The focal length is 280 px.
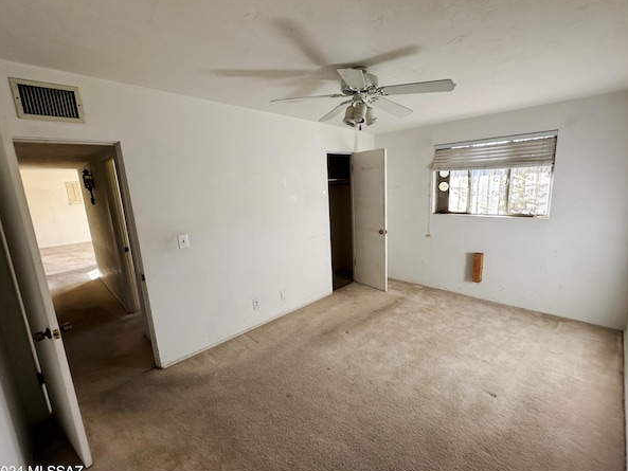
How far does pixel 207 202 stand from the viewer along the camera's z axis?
8.66ft

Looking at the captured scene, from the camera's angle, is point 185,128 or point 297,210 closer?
point 185,128

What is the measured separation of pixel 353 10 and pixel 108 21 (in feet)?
3.74

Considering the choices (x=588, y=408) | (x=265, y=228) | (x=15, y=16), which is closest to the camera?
(x=15, y=16)

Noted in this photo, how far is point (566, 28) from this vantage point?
4.79 ft

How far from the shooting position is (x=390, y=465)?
5.10 feet

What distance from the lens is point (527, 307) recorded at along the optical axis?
3.30 m

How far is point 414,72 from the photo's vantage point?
2.03 meters

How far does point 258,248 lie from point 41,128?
74.1 inches

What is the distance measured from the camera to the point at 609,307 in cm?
279

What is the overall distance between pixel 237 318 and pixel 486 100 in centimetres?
337

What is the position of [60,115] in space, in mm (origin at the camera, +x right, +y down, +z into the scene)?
(-1662, -785, 1878)

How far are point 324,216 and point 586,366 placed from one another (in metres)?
2.96

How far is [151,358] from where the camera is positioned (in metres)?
2.68

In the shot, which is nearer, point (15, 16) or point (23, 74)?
point (15, 16)

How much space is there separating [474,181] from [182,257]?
359 cm

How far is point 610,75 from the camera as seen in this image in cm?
214

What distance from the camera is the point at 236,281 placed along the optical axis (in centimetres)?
292

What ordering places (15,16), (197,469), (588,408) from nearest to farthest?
(15,16)
(197,469)
(588,408)

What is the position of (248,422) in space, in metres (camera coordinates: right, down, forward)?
(-0.45, 1.29, 1.89)

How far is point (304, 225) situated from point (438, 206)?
2.00 meters

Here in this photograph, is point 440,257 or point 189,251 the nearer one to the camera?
point 189,251

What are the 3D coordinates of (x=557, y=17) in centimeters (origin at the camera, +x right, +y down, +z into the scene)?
(121, -108, 137)
